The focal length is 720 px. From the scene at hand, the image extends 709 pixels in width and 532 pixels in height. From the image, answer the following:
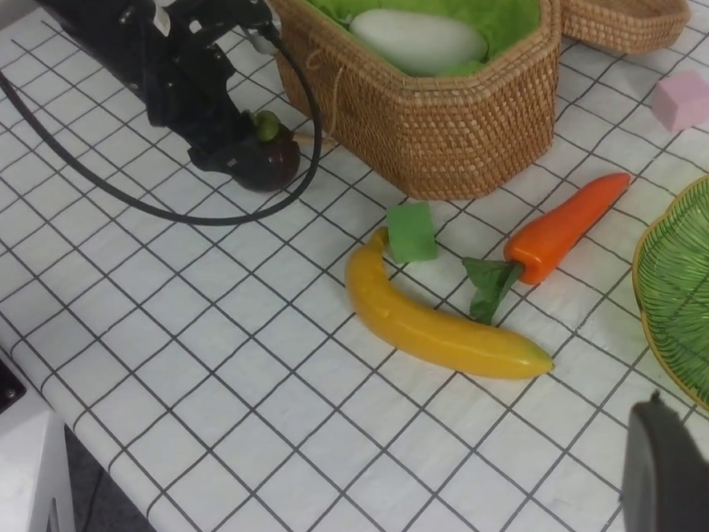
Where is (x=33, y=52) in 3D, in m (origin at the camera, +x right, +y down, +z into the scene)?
(-0.352, -0.236, 0.848)

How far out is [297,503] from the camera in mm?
491

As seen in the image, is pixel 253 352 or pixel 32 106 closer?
pixel 253 352

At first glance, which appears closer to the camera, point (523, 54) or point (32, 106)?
point (523, 54)

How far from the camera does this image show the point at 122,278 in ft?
2.073

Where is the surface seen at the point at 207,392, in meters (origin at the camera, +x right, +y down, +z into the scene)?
(-0.109, 0.094, 0.553)

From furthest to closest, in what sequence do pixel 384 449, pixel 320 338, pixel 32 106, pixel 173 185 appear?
pixel 32 106 → pixel 173 185 → pixel 320 338 → pixel 384 449

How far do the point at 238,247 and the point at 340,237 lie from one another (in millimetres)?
88

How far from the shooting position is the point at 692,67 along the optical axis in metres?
0.668

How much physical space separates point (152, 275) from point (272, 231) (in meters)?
0.105

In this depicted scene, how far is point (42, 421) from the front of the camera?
0.570m

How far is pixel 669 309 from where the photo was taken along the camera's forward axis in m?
0.520

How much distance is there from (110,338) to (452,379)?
0.274 m

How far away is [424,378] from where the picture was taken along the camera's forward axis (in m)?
0.529

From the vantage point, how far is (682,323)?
1.693ft

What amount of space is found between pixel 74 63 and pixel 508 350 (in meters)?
0.588

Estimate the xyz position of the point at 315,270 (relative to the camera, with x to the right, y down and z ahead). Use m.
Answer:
(-0.032, 0.004, 0.604)

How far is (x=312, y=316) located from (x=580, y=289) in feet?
0.689

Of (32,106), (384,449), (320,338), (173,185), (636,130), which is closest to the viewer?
(384,449)

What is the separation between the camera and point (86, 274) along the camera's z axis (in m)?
0.642

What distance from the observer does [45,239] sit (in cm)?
67.5

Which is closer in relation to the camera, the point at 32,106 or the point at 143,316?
the point at 143,316

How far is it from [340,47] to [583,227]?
9.36 inches
